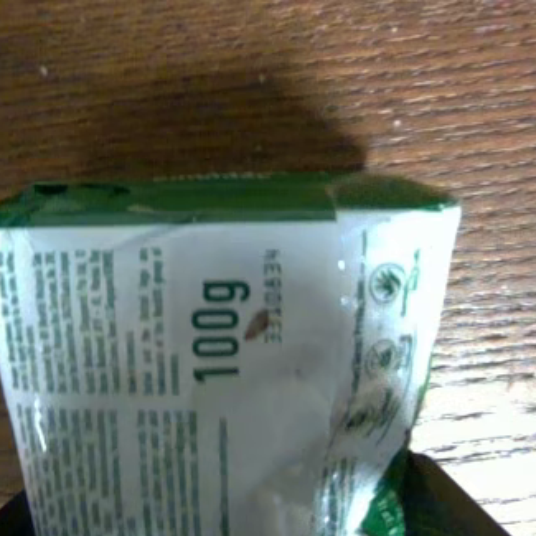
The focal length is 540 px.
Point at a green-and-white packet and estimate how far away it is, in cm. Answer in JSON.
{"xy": [213, 305], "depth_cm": 5.7}
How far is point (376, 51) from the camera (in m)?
0.079
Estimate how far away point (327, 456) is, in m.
0.065
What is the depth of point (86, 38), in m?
0.077
